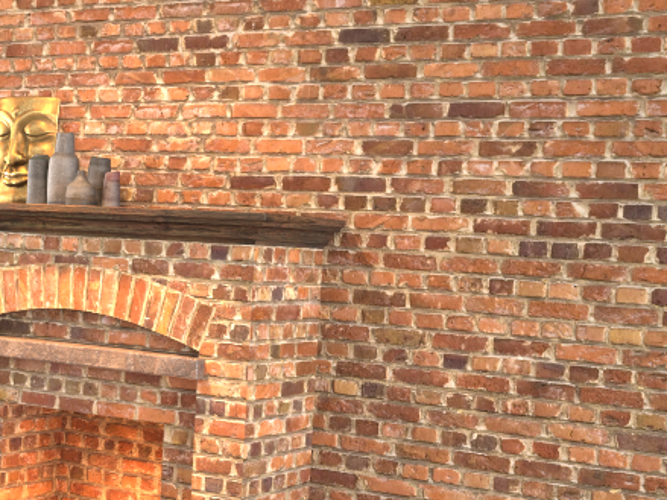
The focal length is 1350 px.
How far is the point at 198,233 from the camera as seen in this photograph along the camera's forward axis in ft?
17.4

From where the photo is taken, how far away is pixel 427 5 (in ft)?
18.0

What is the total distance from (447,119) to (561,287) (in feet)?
2.69

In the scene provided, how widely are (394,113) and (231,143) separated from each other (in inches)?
31.2

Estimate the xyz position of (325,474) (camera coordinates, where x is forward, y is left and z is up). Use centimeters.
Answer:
(565, 3, -95)

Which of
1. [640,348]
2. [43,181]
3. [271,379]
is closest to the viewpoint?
[640,348]

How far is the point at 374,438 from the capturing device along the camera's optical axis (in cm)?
555

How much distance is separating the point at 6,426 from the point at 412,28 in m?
2.50

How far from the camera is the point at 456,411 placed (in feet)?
17.7

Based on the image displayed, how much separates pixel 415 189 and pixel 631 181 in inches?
34.4

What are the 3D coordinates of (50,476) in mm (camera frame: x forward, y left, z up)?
(6250, 1334, -1069)

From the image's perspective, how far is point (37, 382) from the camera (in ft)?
19.2

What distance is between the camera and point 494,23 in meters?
5.36

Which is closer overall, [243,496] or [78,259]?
[243,496]

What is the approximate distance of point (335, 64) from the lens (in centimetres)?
569

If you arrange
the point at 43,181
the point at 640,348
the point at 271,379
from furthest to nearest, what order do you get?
the point at 43,181 → the point at 271,379 → the point at 640,348

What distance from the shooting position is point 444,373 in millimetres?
5413

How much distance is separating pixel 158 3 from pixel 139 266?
4.44ft

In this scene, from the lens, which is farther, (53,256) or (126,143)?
(126,143)

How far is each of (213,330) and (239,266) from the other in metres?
0.28

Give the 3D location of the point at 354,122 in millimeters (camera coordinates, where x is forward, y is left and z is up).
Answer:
(5643, -85, 527)

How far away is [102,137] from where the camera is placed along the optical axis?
6273 mm
